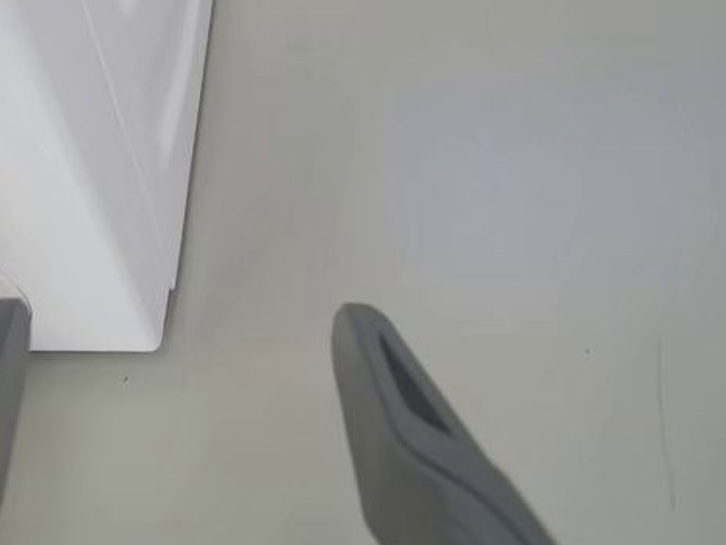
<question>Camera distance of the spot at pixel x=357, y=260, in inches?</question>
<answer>16.8</answer>
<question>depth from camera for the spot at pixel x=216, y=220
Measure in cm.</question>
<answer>43.9</answer>
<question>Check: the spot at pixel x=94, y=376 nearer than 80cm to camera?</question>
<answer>Yes</answer>
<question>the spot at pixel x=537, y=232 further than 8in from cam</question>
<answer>Yes</answer>
